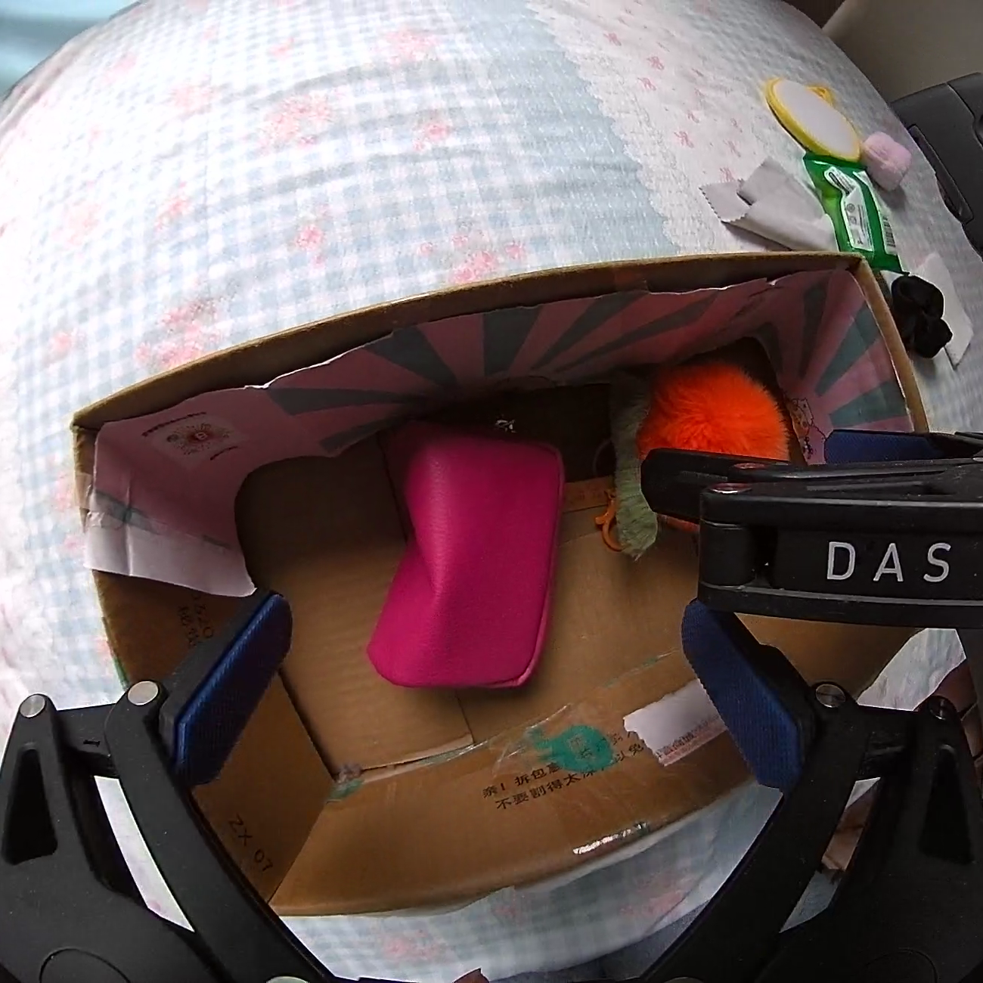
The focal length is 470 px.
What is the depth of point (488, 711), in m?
0.199
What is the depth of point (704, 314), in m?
0.156
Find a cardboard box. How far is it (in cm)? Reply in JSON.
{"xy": [360, 793], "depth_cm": 16.1}
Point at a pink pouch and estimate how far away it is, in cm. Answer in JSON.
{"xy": [465, 609], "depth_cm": 15.7}
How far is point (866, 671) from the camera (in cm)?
12.3
